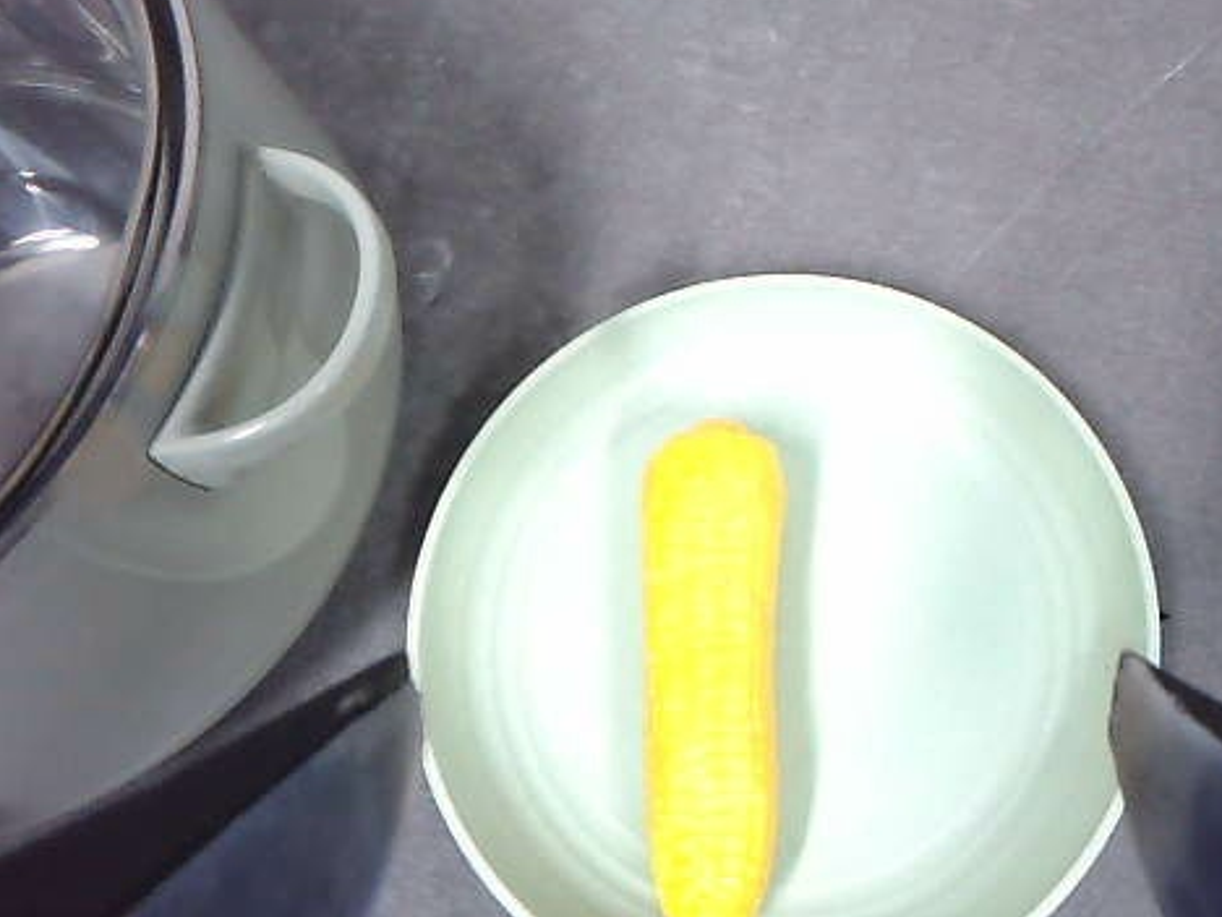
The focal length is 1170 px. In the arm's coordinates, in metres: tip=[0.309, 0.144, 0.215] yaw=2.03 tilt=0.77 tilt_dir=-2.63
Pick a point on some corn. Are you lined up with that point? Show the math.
Corn: pixel (714, 497)
Spot straight below the gripper: (789, 839)
Error right in the picture ≈ -0.020 m
Error up in the picture ≈ 0.082 m
Picture right, in the arm's axes = (cos(yaw), sin(yaw)) = (cos(2.03), sin(2.03)) = (-0.443, 0.896)
Picture up, in the arm's axes = (-sin(yaw), cos(yaw)) = (-0.896, -0.443)
Move = error right × picture right + error up × picture up = -0.020 × (-0.443, 0.896) + 0.082 × (-0.896, -0.443) = (-0.065, -0.054) m
Target = tip + move = (0.309, 0.144) + (-0.065, -0.054) = (0.244, 0.090) m
Distance to move = √((-0.065)² + (-0.054)²) = 0.085 m
Lined up (within 0.02 m)? 0.085 ≥ 0.02, so no
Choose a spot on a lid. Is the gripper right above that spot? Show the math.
Lid: pixel (30, 43)
Spot straight below the gripper: (789, 839)
Error right in the picture ≈ -0.213 m
Error up in the picture ≈ 0.203 m
Picture right, in the arm's axes = (cos(yaw), sin(yaw)) = (cos(2.03), sin(2.03)) = (-0.443, 0.896)
Picture up, in the arm's axes = (-sin(yaw), cos(yaw)) = (-0.896, -0.443)
Move = error right × picture right + error up × picture up = -0.213 × (-0.443, 0.896) + 0.203 × (-0.896, -0.443) = (-0.088, -0.281) m
Target = tip + move = (0.309, 0.144) + (-0.088, -0.281) = (0.221, -0.137) m
Distance to move = √((-0.088)² + (-0.281)²) = 0.294 m
Lined up (within 0.02 m)? 0.294 ≥ 0.02, so no
